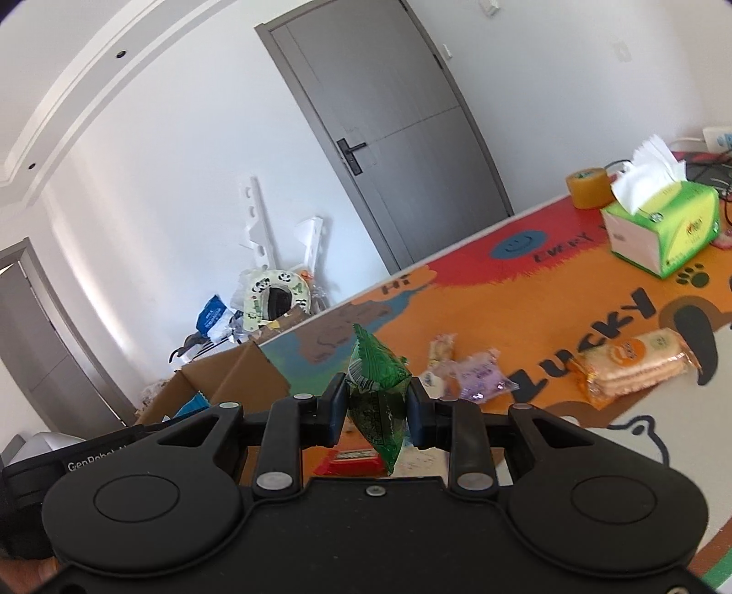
Find the depth of the rice cracker pack seen at (633, 365). [centimeters] Say it as you would aloud.

eighteen centimetres

Find the depth of the yellow tape roll seen at (588, 187). [centimeters] Say it as you would aloud.

forty-six centimetres

Find the depth of the spot at (436, 371). [centimeters] Say it as you would aloud.

twenty-nine centimetres

Find the depth of the small pale packet seen at (441, 349). [centimeters] Say it as you would aloud.

thirty-four centimetres

Find the depth of the purple packet seen at (480, 374). [centimeters] Say it as you would aloud.

twenty-six centimetres

